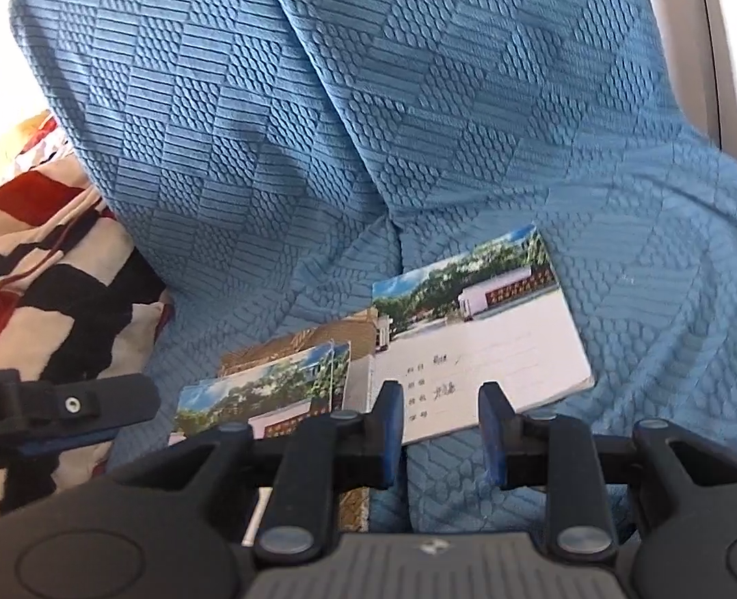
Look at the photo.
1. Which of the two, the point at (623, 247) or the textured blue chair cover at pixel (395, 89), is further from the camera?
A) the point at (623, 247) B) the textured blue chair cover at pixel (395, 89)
B
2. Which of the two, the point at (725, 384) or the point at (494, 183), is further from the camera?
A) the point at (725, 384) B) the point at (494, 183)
B
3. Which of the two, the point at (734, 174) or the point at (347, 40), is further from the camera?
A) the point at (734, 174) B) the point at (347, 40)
B
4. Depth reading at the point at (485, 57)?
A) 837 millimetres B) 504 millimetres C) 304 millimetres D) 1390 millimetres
B
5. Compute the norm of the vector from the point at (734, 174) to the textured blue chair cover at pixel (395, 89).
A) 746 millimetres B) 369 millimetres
B
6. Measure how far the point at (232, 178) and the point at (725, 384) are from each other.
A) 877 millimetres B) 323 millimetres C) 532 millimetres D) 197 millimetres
C
